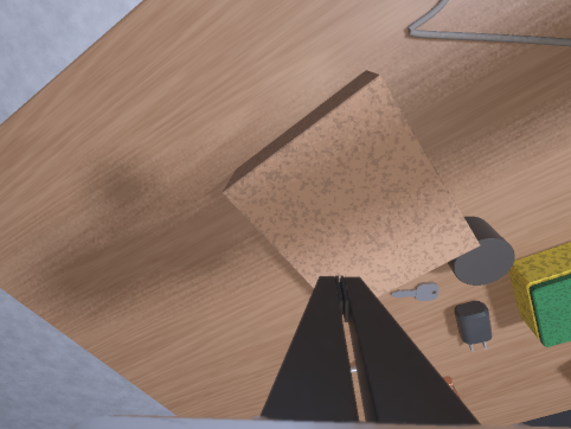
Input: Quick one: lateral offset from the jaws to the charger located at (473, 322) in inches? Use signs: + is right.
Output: 5.4
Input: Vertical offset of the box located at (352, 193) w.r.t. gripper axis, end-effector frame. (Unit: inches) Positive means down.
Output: -0.8
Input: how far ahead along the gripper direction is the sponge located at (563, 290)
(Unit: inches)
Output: 4.4
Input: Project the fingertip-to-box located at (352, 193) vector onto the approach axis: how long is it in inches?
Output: 3.1
